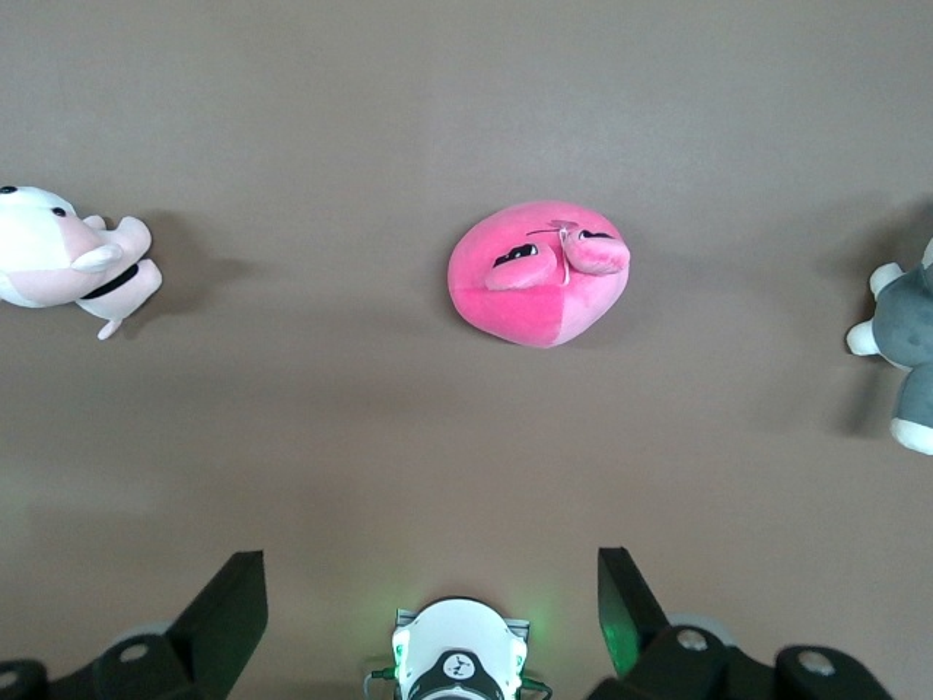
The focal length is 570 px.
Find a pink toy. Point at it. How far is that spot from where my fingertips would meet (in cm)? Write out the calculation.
Where the fingertips would meet: at (432, 557), depth ≈ 16.4 cm
Pink toy: at (535, 273), depth ≈ 49.6 cm
Forward = object depth - fingertip depth = 49.6 - 16.4 = 33.2 cm
Right of the fingertips ≈ 6.8 cm
Down from the fingertips ≈ -12.9 cm
Distance = √(forward² + right² + down²) = √(33.2² + 6.8² + (-12.9)²) = 36.3 cm
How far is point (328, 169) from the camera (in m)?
0.650
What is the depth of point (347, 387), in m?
0.711
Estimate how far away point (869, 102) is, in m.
0.615
